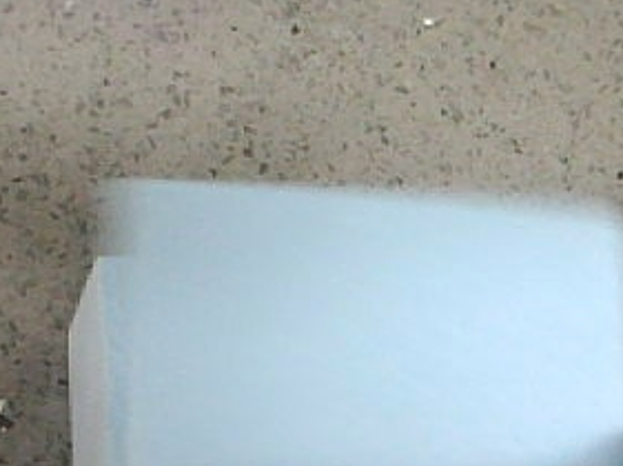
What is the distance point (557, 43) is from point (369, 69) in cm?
5.8

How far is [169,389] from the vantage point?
0.359 ft

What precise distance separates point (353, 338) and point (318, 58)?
174 mm

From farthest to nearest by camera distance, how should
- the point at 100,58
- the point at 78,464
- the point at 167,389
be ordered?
the point at 100,58 > the point at 78,464 > the point at 167,389

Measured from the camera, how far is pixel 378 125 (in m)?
0.278

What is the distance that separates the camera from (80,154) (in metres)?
0.252

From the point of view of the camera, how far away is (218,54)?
270 millimetres

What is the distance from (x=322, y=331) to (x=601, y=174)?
0.199m

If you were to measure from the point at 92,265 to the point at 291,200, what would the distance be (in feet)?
0.448

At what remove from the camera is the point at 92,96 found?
0.844 feet

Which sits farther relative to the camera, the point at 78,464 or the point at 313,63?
the point at 313,63

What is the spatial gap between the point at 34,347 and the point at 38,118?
0.053 meters

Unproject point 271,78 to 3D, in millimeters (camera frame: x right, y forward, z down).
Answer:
(-10, 273, -38)

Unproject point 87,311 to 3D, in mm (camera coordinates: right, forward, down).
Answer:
(-48, 235, 17)

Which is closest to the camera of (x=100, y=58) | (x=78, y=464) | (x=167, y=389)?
(x=167, y=389)

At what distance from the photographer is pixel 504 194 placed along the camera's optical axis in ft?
0.929

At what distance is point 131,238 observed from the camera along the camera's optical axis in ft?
0.374

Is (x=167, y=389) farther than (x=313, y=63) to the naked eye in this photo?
No

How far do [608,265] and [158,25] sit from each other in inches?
6.75

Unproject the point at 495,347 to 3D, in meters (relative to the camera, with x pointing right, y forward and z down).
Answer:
(0.020, 0.115, 0.012)

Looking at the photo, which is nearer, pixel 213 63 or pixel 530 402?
pixel 530 402

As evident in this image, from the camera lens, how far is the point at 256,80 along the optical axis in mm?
271

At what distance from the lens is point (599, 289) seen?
0.119 metres
